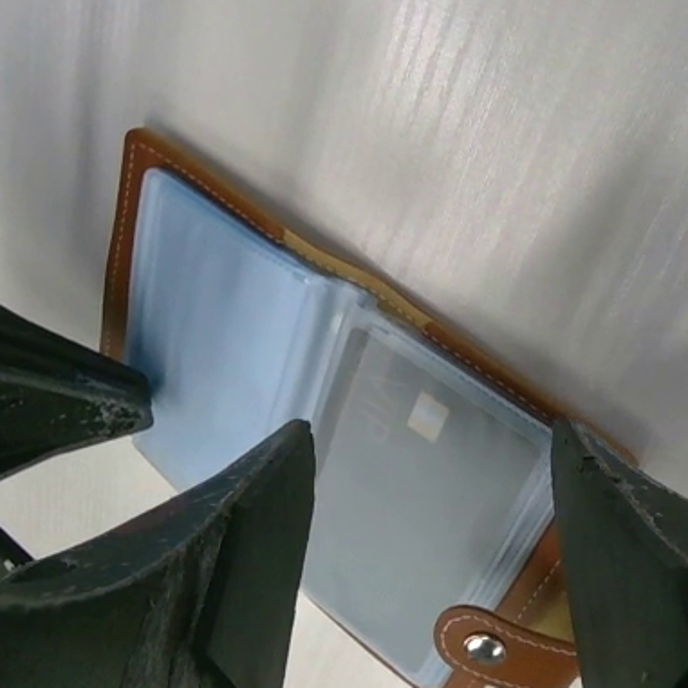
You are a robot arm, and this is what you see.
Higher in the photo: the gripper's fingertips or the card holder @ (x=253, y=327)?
the card holder @ (x=253, y=327)

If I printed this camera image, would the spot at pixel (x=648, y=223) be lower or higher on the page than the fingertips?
higher

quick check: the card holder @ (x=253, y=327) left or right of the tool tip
left

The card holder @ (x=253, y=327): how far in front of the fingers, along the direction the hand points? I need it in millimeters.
41 millimetres

